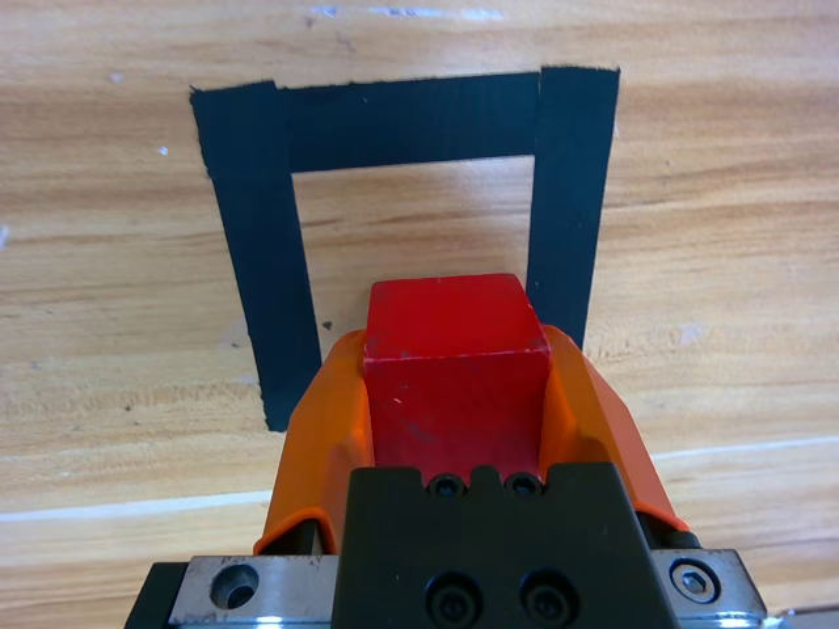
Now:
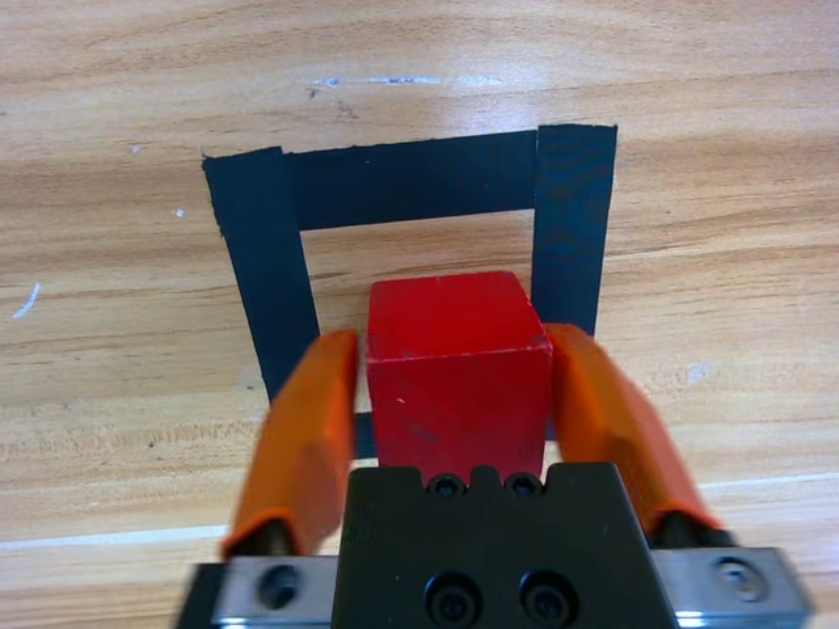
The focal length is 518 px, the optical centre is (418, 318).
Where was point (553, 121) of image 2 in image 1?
[557, 62]
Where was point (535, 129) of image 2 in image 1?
[538, 70]
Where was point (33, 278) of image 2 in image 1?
[2, 220]
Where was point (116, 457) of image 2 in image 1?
[89, 422]
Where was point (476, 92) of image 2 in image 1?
[479, 28]
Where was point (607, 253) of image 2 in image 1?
[606, 205]
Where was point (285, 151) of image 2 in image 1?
[278, 85]
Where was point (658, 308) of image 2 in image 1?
[655, 265]
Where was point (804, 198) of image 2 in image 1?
[800, 152]
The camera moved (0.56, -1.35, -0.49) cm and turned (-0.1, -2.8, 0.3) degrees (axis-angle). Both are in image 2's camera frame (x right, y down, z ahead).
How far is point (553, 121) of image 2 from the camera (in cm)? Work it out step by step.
Same point in image 1: (557, 62)
Lens distortion: small
With the camera's turn undone = (557, 62) rotated by (0.1, 2.8, -0.3) degrees = (583, 56)
Disparity in y = 56 - 121 = -65 px
Pixels from centre = 56 - 318 = -262 px
Depth = (focal length * move down - pixels from centre * move ahead) / disparity = (518 * (-1.35) - (-262) * (-0.49)) / (-65) = (-699.3 - 128.38) / (-65) = -827.68 / (-65) = 12.7 cm
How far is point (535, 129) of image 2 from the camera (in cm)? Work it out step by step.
Same point in image 1: (538, 70)
Lens distortion: small
With the camera's turn undone = (538, 70) rotated by (0.1, 2.8, -0.3) degrees = (564, 65)
Disparity in y = 65 - 129 = -64 px
Pixels from centre = 65 - 318 = -253 px
Depth = (focal length * move down - pixels from centre * move ahead) / disparity = (518 * (-1.35) - (-253) * (-0.49)) / (-64) = (-699.3 - 123.97) / (-64) = -823.27 / (-64) = 12.9 cm
